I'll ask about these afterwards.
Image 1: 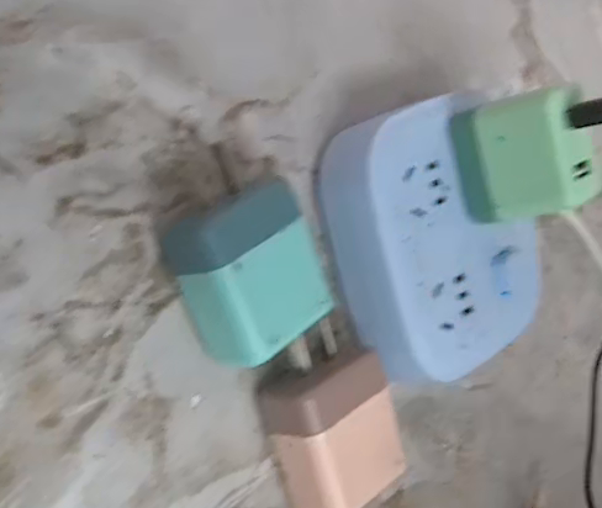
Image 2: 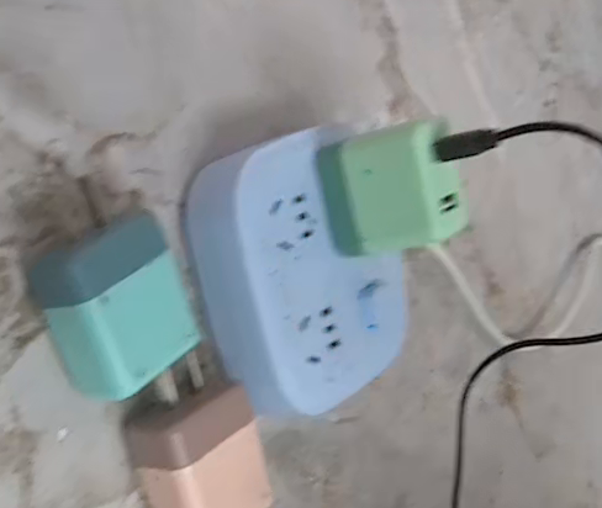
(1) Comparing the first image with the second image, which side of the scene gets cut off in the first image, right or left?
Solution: right
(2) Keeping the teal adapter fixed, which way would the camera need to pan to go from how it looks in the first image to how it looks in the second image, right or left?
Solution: right
